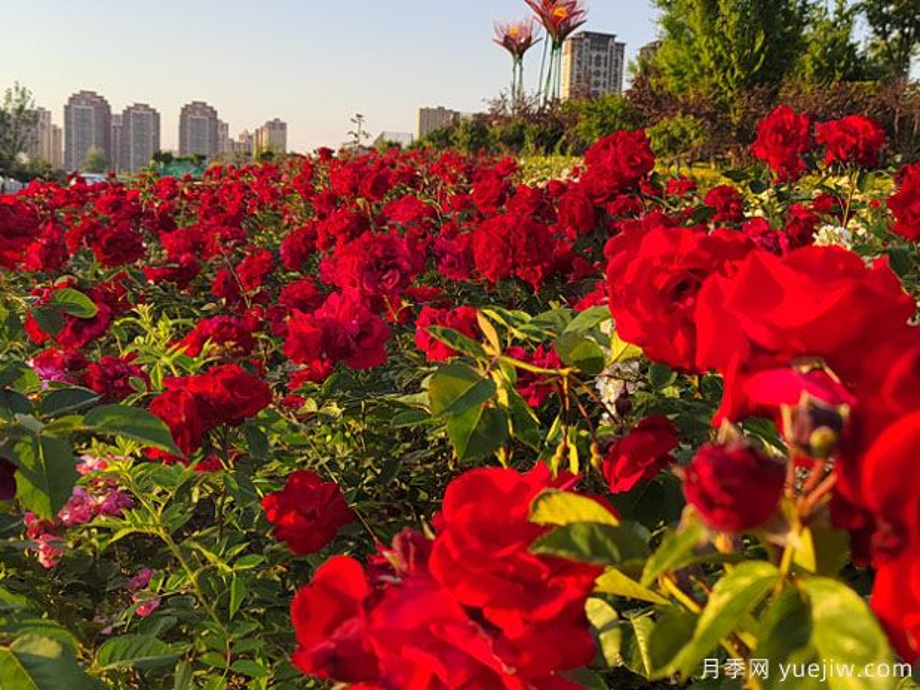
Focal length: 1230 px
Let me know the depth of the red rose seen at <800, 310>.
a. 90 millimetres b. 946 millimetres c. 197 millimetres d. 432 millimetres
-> d
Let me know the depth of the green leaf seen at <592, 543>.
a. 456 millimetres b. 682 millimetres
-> a
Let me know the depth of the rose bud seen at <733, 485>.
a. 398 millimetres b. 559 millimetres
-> a
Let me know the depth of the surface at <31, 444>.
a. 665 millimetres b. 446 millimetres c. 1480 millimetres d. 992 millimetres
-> a
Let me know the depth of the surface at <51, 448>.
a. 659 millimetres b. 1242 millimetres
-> a
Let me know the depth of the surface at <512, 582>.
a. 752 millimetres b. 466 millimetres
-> b
